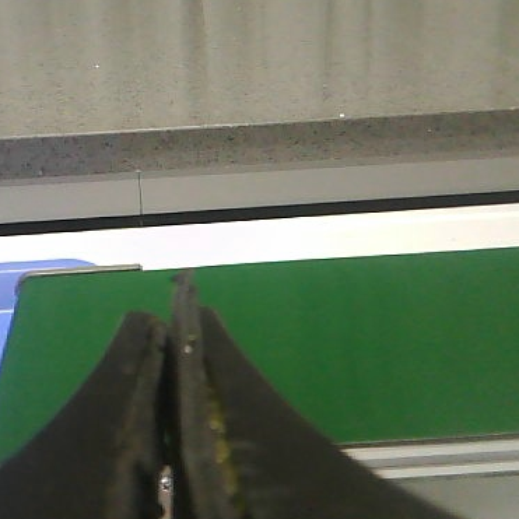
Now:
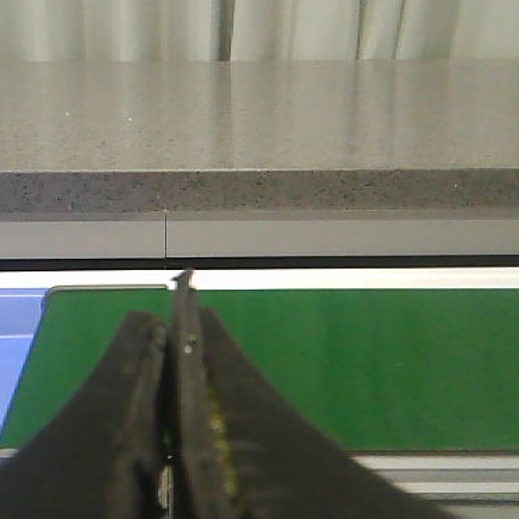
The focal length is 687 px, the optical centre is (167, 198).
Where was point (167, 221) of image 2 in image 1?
[139, 180]
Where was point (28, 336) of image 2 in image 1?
[5, 317]
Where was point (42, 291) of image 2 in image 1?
[16, 271]
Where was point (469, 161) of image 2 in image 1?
[443, 103]
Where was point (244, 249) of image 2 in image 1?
[219, 203]
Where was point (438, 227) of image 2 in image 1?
[412, 171]
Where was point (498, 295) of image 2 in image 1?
[468, 259]
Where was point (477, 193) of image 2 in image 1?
[451, 136]
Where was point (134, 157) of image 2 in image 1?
[103, 114]
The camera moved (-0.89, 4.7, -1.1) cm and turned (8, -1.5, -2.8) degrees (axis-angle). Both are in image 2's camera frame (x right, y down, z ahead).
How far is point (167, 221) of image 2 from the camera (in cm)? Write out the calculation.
Match in image 1: (139, 180)
Lens distortion: small
With the camera's turn undone = (139, 180) rotated by (-8, 1.5, 2.8) degrees = (155, 275)
Shift in y = 275 − 221 = 54 px
Pixels from centre = 275 − 198 = 77 px
Depth = (focal length × move down − pixels from centre × move ahead) ÷ shift = (687 × 4.7 − 77 × (-1.1)) ÷ 54 = (3228.9 − (-84.7)) ÷ 54 = 3313.6 ÷ 54 = 61.4 cm
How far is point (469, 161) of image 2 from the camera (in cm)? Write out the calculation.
Match in image 1: (443, 103)
Lens distortion: small
With the camera's turn undone = (443, 103) rotated by (-8, 1.5, 2.8) degrees = (464, 213)
Shift in y = 213 − 161 = 52 px
Pixels from centre = 213 − 198 = 15 px
Depth = (focal length × move down − pixels from centre × move ahead) ÷ shift = (687 × 4.7 − 15 × (-1.1)) ÷ 52 = (3228.9 − (-16.5)) ÷ 52 = 3245.4 ÷ 52 = 62.4 cm
